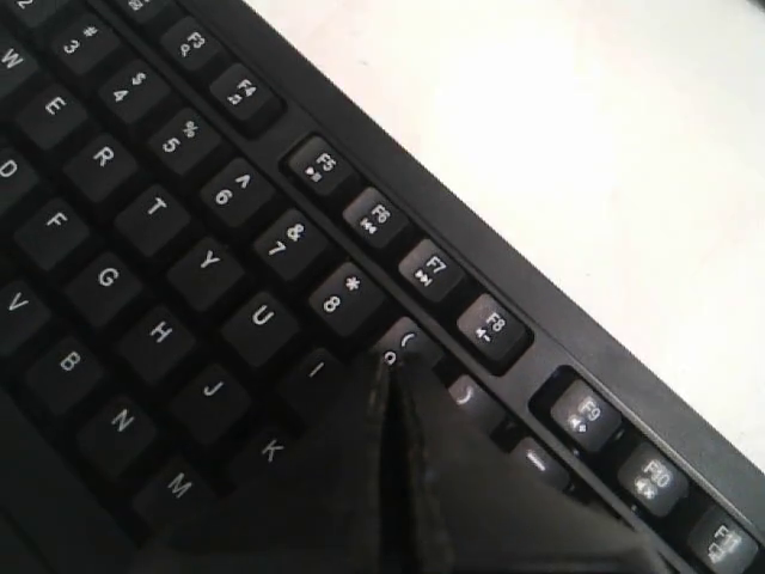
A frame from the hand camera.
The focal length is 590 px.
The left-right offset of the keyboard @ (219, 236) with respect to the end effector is 1.6 inches to the left.
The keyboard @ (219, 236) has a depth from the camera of 5.7 inches.
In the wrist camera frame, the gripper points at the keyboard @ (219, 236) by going up.
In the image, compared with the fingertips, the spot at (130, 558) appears lower.
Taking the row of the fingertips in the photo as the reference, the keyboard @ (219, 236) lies above it.
